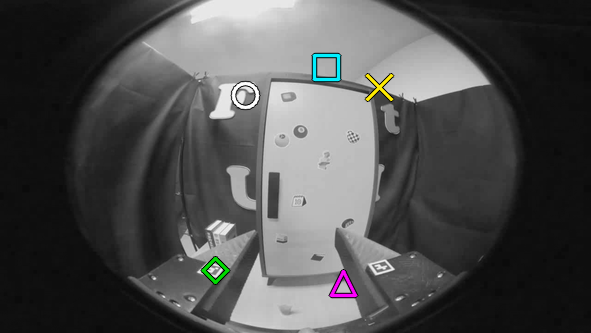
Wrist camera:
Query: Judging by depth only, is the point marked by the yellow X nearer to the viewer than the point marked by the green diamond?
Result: no
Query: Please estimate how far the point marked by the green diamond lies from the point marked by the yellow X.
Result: roughly 77.8 inches
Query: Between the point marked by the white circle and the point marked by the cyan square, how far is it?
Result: roughly 62.2 inches
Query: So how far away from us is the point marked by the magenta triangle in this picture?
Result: roughly 19.4 inches
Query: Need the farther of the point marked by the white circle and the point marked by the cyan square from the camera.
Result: the point marked by the cyan square
